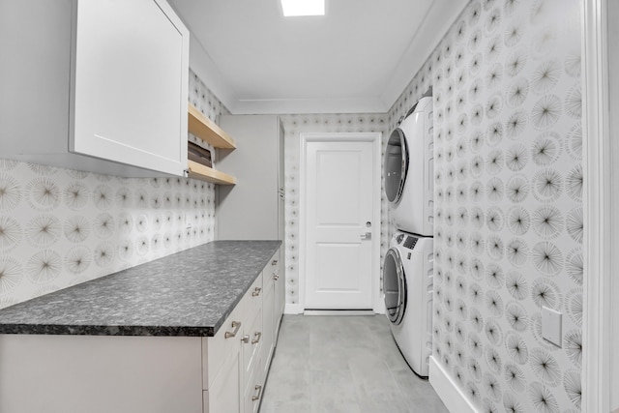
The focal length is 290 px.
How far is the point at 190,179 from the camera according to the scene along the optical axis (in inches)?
86.7

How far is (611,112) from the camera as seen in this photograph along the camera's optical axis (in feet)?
2.67

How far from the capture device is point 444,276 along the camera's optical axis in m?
1.79

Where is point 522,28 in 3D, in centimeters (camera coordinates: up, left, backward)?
(70, -84, -113)

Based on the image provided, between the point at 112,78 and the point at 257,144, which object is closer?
the point at 112,78

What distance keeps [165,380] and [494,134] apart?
1.55 meters

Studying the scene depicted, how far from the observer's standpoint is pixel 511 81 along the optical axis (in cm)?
119

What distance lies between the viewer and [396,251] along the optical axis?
2275mm

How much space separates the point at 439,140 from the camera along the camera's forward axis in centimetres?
186

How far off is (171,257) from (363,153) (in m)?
2.29

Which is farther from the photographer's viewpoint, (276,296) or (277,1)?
(276,296)

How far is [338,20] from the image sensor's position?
5.94 feet

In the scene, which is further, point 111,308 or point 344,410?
point 344,410

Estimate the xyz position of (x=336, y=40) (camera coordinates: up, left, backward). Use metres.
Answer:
(1.17, -0.19, -2.02)

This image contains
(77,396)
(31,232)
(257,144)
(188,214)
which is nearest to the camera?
(77,396)

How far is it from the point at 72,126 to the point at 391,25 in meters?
1.88

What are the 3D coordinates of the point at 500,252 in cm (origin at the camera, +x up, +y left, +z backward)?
(-20, -84, -126)

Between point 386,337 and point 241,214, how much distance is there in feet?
5.84

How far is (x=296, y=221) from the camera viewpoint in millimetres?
3246

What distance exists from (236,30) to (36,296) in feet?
5.93

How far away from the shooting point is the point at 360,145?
3.28 m

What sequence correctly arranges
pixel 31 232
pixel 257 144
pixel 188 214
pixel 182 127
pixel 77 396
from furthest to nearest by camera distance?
pixel 257 144 → pixel 188 214 → pixel 182 127 → pixel 31 232 → pixel 77 396

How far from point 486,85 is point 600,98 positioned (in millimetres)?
601
